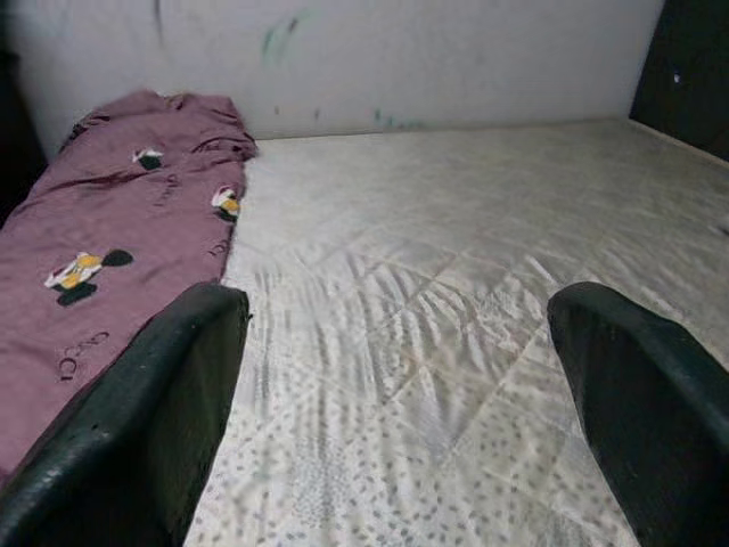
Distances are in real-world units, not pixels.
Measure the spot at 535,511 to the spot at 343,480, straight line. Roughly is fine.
~19 cm

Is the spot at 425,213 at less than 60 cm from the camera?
no

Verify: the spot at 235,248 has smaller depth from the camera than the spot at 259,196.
yes

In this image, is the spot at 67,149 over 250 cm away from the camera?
no

